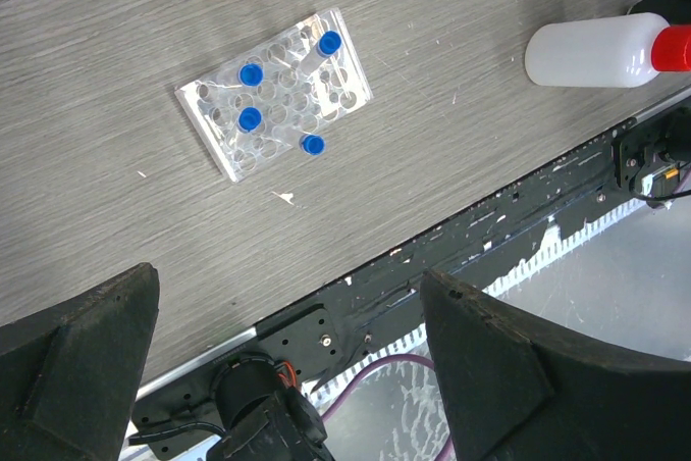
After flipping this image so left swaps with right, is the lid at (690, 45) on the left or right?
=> left
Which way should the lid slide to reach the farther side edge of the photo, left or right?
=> left
